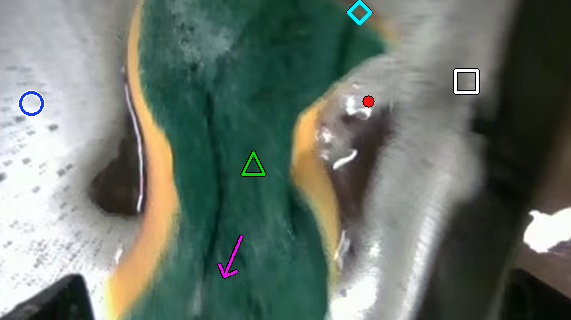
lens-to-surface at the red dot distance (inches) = 6.7
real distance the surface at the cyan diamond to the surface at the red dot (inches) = 1.1
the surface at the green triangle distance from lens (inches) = 5.6
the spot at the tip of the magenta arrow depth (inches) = 6.1
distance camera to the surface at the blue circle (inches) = 6.2
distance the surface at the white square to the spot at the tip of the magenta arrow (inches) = 3.9
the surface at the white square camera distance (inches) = 6.8
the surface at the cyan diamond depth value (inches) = 6.2
